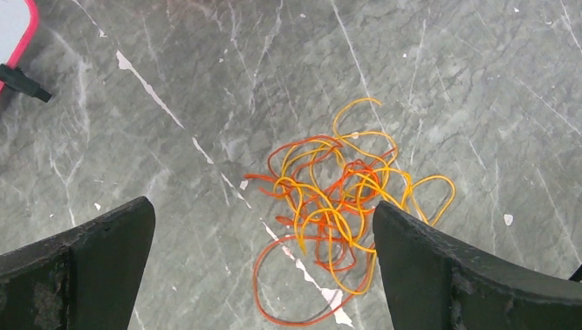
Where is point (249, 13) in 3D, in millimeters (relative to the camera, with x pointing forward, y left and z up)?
(369, 42, 150)

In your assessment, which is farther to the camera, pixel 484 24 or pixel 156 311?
pixel 484 24

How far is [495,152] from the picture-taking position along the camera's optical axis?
1.189 ft

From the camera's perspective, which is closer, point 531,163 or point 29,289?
point 29,289

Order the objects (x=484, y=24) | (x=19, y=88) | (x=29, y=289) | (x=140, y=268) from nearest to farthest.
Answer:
1. (x=29, y=289)
2. (x=140, y=268)
3. (x=19, y=88)
4. (x=484, y=24)

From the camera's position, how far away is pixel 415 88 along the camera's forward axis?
0.368 metres

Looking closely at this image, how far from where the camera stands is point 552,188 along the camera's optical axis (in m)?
0.360

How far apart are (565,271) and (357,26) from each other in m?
0.297

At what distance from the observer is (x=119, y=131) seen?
1.102ft

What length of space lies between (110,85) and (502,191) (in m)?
0.378

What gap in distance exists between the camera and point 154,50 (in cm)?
35.3

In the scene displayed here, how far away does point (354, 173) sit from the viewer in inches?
13.51

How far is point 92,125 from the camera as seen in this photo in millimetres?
335

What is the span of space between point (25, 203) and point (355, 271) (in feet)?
0.961

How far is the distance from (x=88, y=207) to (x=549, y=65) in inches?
18.23

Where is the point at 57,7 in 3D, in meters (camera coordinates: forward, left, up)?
(0.353, 0.228, 0.153)

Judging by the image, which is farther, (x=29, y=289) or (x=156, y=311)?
(x=156, y=311)

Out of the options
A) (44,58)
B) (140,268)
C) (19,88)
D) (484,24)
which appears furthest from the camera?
(484,24)

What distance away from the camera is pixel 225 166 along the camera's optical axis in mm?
338

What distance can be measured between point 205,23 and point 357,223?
240 mm

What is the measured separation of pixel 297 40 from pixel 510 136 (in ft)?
0.738

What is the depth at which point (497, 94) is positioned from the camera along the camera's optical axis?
0.374 meters

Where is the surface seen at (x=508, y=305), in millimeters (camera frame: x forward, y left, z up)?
(64, -36, -24)
